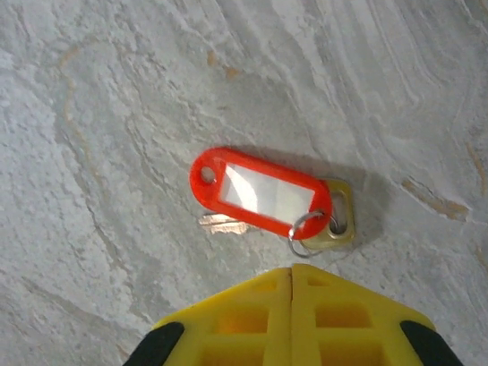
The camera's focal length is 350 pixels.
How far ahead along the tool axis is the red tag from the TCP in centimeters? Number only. 3.0
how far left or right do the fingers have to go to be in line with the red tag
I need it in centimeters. left by 0.8
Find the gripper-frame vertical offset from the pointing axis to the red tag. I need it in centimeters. up by 0.9
